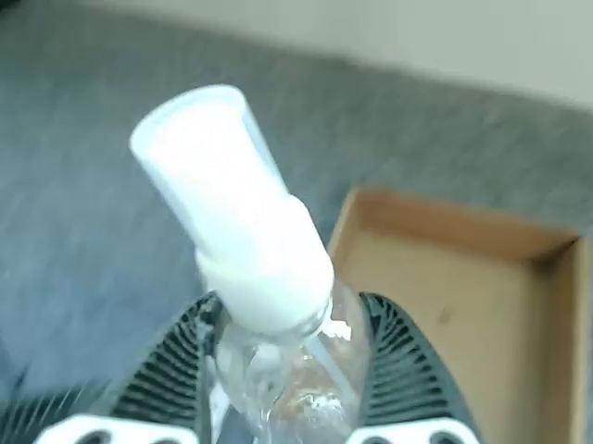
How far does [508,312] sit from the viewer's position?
0.280 metres

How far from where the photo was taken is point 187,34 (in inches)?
19.32

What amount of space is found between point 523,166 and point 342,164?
0.146m

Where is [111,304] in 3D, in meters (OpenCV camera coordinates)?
(-0.151, 0.063, 0.324)

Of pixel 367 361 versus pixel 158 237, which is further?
pixel 158 237

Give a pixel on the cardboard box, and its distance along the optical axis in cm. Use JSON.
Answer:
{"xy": [446, 223], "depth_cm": 29.8}

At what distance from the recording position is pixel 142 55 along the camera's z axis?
1.582 ft

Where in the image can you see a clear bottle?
(287, 397)

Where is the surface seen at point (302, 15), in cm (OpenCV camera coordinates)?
(-0.5, -20.8, 42.0)

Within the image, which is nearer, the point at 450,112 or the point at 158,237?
the point at 158,237

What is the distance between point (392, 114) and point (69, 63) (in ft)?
1.261

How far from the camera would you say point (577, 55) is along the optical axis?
0.331 m

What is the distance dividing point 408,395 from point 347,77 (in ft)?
1.254

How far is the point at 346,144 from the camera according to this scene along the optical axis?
37.5 cm

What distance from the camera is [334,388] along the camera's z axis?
3.85 inches

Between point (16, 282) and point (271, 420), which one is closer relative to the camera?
point (271, 420)

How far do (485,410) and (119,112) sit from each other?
42.2 cm

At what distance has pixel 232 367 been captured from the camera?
0.100 metres

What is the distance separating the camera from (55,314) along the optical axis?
32.5 cm
